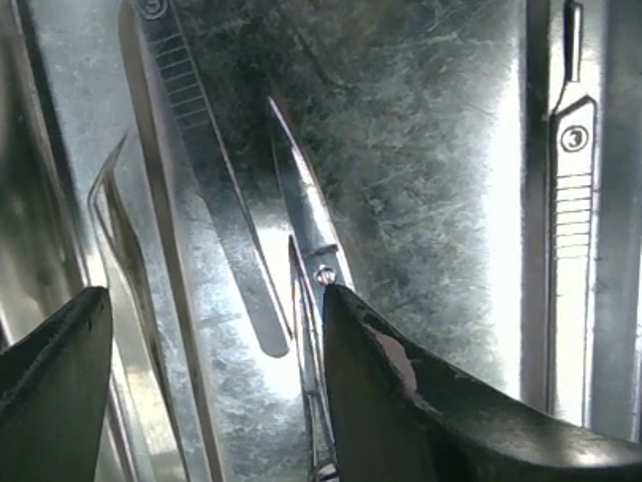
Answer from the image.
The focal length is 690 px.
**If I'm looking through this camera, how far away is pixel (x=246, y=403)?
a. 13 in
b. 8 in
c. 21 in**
b

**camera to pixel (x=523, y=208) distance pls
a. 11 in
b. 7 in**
b

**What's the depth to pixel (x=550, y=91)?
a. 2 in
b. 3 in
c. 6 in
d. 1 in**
c

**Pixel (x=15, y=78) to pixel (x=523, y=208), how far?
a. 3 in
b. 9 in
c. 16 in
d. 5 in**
d

